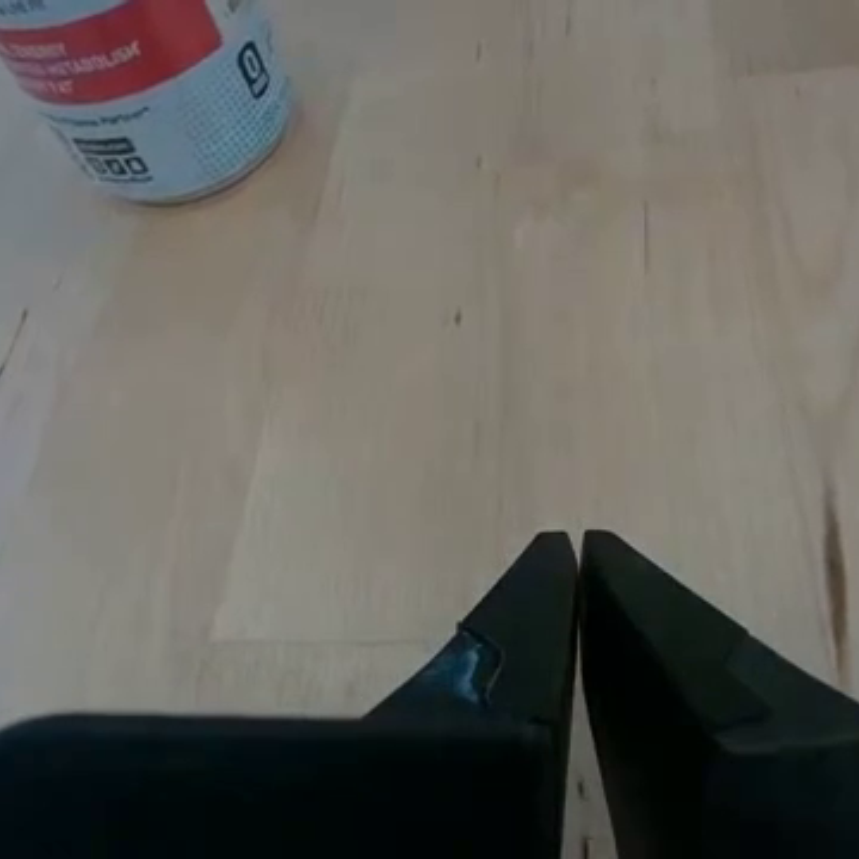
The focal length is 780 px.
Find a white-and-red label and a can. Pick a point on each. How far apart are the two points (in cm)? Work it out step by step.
White-and-red label: pixel (87, 60), depth ≈ 15.7 cm
Can: pixel (156, 84), depth ≈ 16.5 cm
Offset in the image plane ≈ 1.1 cm
Depth offset = 16.5 - 15.7 = 0.8 cm
Straight-line distance = √(offset in the image plane² + depth offset²) = √(1.1² + 0.8²) = 1.4 cm
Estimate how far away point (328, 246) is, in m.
0.171
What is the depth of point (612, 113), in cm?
18.1
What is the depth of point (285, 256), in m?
0.172
